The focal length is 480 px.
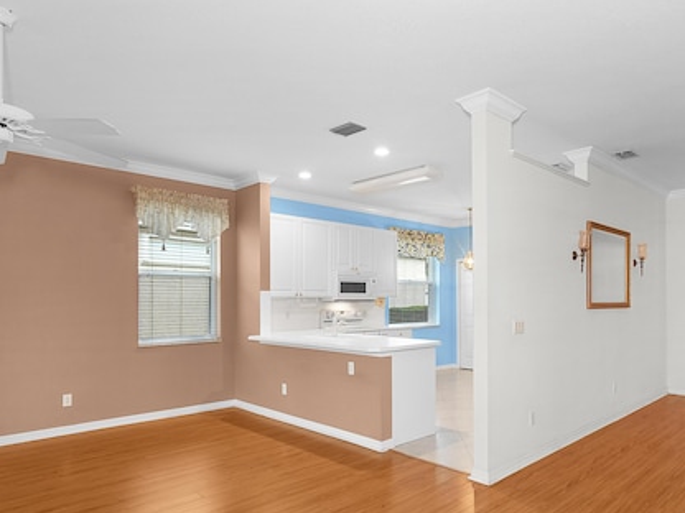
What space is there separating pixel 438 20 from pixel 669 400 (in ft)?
18.1

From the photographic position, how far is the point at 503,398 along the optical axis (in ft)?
11.0

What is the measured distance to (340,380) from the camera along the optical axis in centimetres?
451

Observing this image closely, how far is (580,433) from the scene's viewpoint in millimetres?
4131

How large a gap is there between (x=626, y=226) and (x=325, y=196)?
3.82 metres

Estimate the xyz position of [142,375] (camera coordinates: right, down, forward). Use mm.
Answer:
(-2111, 1300, 5357)

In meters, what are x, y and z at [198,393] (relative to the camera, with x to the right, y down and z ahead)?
(-1.64, 1.62, 5.72)

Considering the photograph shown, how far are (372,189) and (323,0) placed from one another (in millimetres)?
3383

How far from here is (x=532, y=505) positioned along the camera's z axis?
283 centimetres

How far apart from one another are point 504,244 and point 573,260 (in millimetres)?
1218

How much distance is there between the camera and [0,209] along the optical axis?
4.75 m

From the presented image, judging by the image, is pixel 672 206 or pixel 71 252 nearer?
pixel 71 252

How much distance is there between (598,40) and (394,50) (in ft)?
3.72

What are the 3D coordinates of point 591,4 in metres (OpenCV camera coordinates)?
(1.21, -1.22, 2.31)

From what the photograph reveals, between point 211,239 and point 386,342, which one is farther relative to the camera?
point 211,239

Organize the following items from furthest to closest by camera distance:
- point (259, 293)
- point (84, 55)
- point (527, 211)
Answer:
point (259, 293)
point (527, 211)
point (84, 55)

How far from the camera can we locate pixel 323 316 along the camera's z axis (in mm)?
6790

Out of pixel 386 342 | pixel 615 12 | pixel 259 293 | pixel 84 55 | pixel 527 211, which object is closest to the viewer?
pixel 615 12

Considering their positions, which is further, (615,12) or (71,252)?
(71,252)

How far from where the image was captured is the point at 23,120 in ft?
9.14

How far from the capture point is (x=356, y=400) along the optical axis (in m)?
4.31

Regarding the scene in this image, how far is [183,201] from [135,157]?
643 millimetres

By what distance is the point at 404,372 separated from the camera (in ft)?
13.9
